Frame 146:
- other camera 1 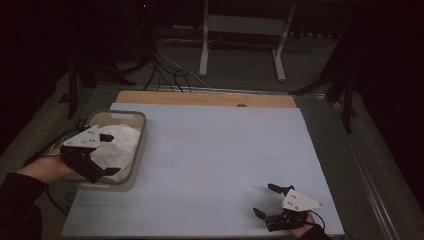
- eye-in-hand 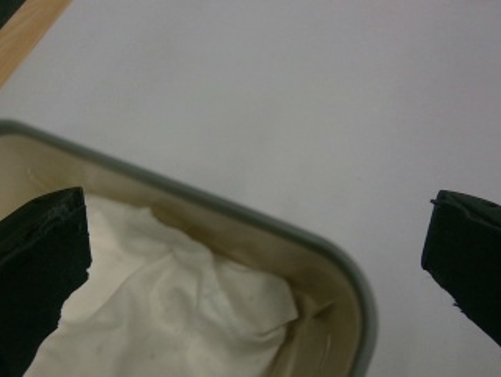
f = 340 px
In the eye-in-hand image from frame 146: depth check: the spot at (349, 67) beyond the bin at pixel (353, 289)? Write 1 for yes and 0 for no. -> 1
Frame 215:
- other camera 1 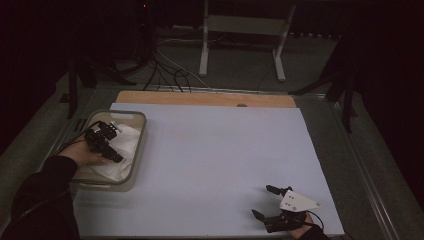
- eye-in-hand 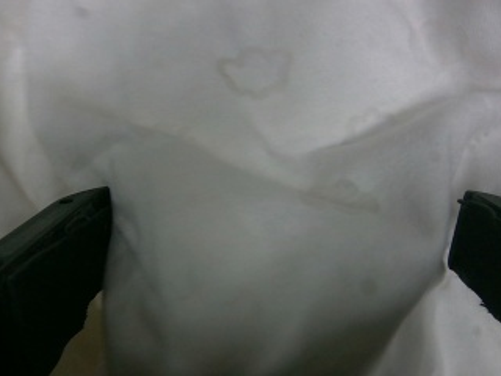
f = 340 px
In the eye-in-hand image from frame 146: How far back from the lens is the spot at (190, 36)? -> 34.6 centimetres
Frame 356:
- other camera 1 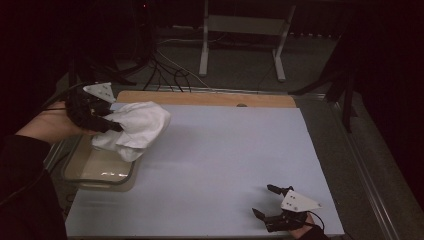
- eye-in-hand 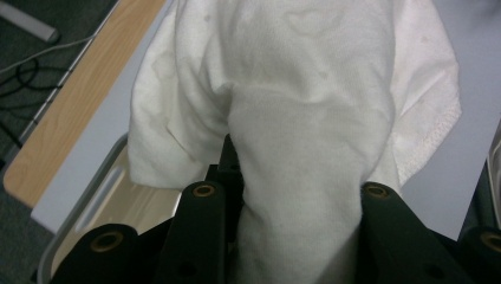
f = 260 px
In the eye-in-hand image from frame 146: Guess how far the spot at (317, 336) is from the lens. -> 22.2 centimetres
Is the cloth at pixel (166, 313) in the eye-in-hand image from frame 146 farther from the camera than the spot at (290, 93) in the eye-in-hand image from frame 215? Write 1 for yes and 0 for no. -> 1
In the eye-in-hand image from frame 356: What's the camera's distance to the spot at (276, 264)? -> 6.6 centimetres
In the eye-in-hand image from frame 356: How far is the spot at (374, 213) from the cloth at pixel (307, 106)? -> 3.6 centimetres
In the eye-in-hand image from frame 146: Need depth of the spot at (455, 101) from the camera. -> 29.4 centimetres
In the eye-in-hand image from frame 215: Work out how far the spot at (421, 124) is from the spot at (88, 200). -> 9.0 centimetres
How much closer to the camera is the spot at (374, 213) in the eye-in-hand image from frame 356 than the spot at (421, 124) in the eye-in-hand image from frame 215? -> 2.7 centimetres
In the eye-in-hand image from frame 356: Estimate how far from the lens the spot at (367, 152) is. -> 7.7 centimetres
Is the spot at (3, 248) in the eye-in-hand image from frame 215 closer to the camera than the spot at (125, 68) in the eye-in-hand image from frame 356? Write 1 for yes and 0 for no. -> 1
